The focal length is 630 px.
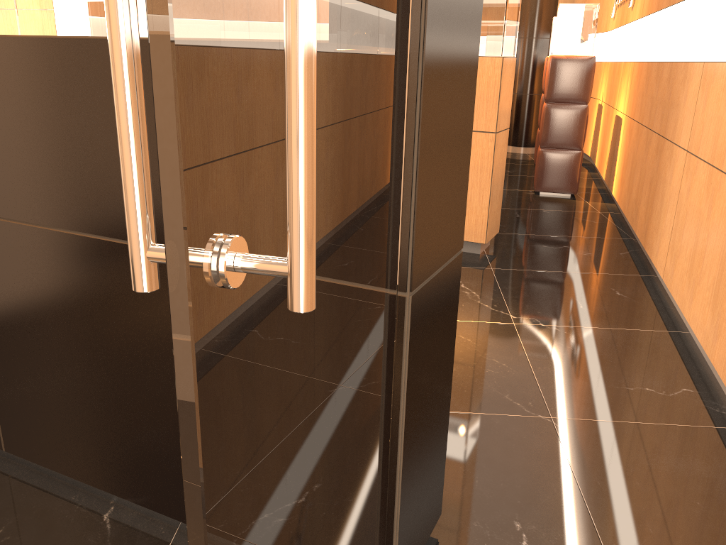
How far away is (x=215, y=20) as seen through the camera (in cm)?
48

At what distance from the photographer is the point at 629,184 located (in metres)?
5.72

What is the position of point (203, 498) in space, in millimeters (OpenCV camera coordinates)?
(-138, 196, 545)

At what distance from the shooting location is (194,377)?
51 cm

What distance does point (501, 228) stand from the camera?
566cm

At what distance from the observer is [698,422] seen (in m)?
2.66

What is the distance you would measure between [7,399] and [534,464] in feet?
6.20

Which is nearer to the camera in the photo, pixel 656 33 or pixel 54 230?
pixel 54 230

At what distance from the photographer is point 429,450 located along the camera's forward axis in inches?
68.5

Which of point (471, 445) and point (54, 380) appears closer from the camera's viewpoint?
point (54, 380)

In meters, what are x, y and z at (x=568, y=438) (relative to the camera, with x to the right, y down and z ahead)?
(0.82, 0.67, 2.52)

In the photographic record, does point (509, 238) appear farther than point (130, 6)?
Yes

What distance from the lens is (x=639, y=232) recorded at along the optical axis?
16.6 feet

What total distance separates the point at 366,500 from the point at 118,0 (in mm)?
1057

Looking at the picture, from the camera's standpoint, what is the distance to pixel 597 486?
2.24m

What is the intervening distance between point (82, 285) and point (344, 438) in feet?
3.71

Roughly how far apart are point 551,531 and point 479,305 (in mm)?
1948

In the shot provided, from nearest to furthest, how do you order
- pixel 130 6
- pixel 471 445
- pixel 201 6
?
pixel 201 6 → pixel 130 6 → pixel 471 445

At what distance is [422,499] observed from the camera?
1.76m

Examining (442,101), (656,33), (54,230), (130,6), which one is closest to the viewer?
(130,6)

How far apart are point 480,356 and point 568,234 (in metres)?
2.72

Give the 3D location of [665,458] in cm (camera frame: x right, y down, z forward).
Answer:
(116, 71, 241)

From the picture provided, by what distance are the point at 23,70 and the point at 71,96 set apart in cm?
18
